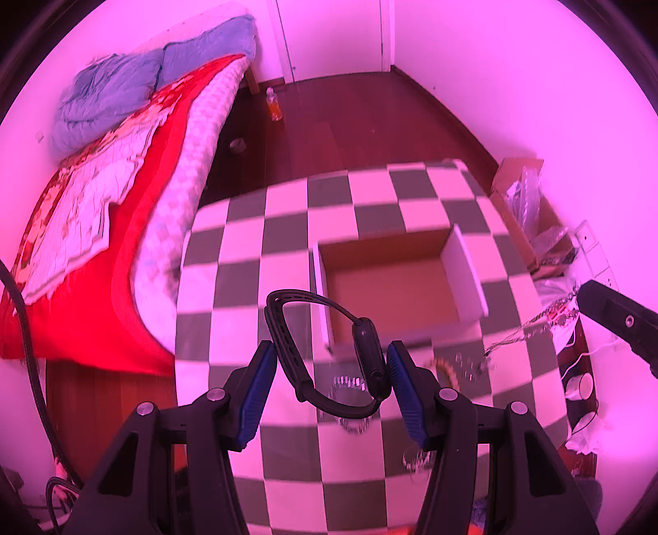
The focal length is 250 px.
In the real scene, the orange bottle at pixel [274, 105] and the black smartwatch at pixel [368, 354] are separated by 160.5 cm, point to point.
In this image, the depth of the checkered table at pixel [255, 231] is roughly 39.1 cm.
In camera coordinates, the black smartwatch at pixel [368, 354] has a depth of 9.9 cm.
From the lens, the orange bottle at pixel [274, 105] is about 123.6 cm away.
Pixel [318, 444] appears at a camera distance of 25.1 cm.
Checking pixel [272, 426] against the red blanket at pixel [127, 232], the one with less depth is pixel [272, 426].
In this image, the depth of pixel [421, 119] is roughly 121.6 cm.
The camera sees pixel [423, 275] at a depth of 32.9 cm.
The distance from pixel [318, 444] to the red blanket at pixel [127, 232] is 49.4 cm.
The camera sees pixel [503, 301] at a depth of 29.9 cm.
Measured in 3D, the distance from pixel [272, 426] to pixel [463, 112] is 153.4 cm.
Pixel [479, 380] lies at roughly 26.1 cm from the camera.
